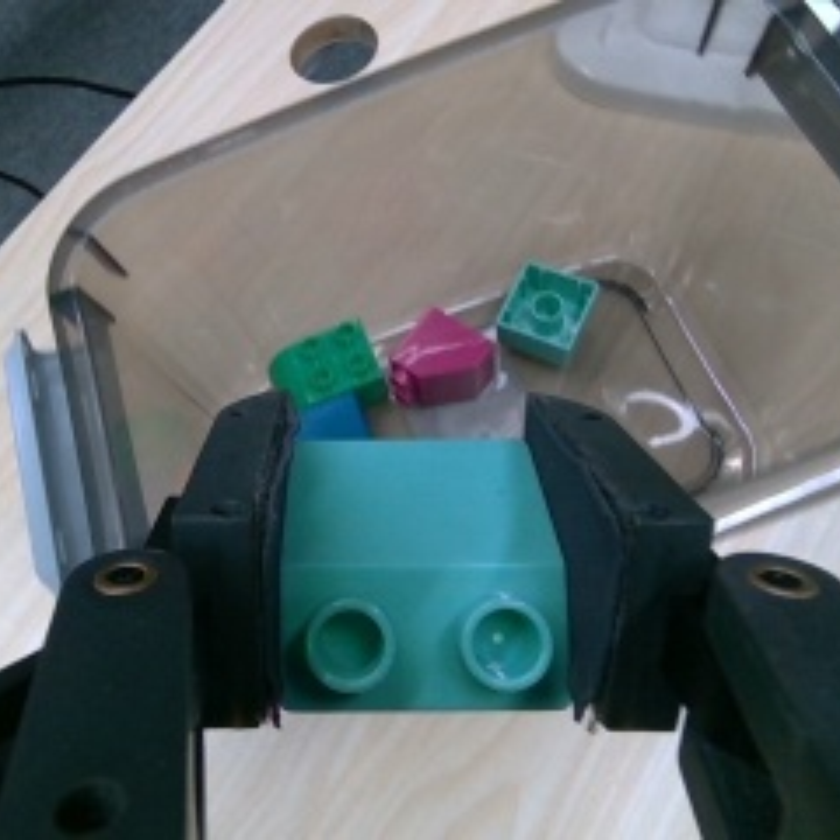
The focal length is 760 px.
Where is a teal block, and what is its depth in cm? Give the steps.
Position in the image: (323, 369)
Edge pixels: (311, 334), (334, 397)
Apparent size = √((334 - 311)² + (397 - 334)²) = 67 px
True size ≈ 3.0 cm
Distance from the camera = focal length · true size / apparent size = 760 · 3.0 / 67 = 34.0 cm
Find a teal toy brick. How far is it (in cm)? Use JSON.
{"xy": [421, 558], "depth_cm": 8.8}
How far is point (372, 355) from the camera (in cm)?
31.8
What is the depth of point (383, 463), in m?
0.11
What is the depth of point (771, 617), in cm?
6.5
